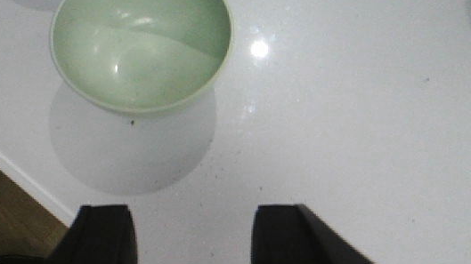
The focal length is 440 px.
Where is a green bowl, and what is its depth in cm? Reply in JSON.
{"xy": [142, 30], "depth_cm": 37.9}
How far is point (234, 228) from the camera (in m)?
0.32
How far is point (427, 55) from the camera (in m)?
0.37
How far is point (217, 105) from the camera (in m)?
0.36
